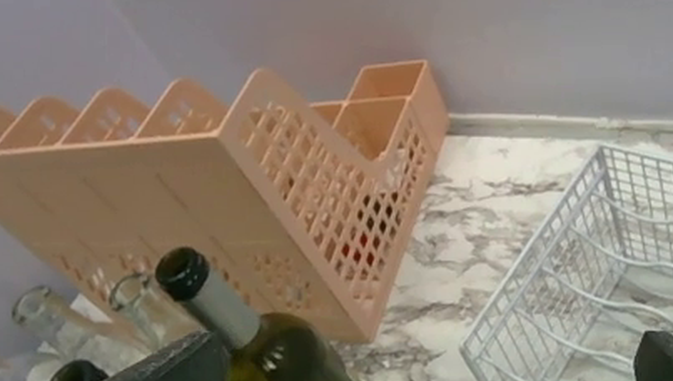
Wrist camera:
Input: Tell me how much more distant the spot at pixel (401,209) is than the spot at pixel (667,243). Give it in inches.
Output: 5.5
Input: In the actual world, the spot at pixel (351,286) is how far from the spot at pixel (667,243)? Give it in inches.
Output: 11.6
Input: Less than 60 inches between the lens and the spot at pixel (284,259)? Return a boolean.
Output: true
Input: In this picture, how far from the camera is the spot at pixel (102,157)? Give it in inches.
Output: 23.6
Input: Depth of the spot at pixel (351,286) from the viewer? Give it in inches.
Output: 26.4
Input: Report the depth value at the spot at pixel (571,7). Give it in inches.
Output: 27.4
